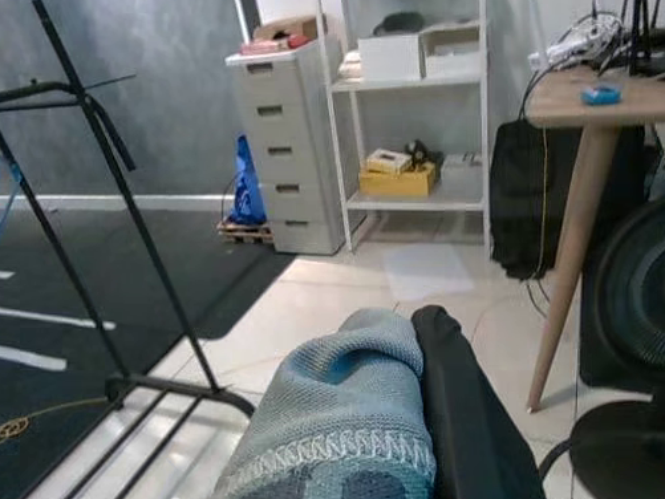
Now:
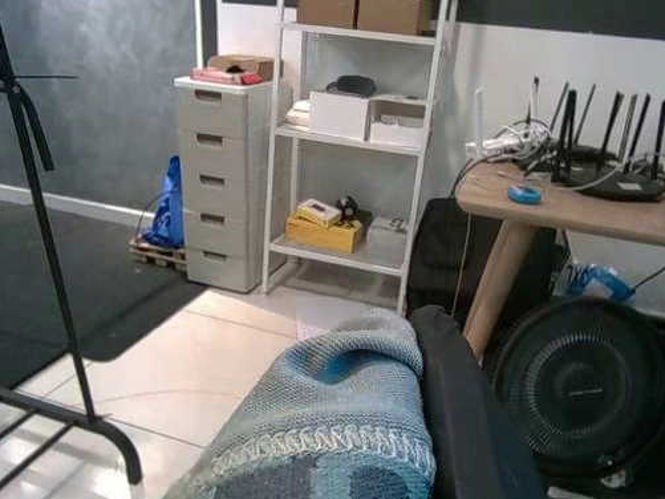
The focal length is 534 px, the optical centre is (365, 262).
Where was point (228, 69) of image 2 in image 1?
[274, 37]
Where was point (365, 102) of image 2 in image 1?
[416, 38]
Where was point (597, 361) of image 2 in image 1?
out of view
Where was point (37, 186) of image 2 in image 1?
[126, 188]
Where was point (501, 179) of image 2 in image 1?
[572, 85]
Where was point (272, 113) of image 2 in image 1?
[325, 71]
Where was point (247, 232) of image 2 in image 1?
[323, 195]
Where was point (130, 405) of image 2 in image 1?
[247, 374]
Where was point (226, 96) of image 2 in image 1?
[276, 64]
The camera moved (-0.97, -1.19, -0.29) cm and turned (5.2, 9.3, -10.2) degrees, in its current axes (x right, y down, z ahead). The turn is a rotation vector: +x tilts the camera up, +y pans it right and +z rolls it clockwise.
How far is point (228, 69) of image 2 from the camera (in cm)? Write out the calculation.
Match in image 1: (274, 37)
Lens distortion: small
With the camera's turn undone = (274, 37) rotated by (-5.2, -9.3, 10.2) degrees = (225, 65)
Shift in y = 65 - 69 = -4 px, too small to triangulate
Depth ~ 172.5 cm
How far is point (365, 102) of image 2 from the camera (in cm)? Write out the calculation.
Match in image 1: (416, 38)
Lens distortion: small
With the camera's turn undone = (416, 38) rotated by (-5.2, -9.3, 10.2) degrees = (362, 99)
Shift in x = 362 - 365 = -3 px, too small to triangulate
Depth ~ 170.8 cm
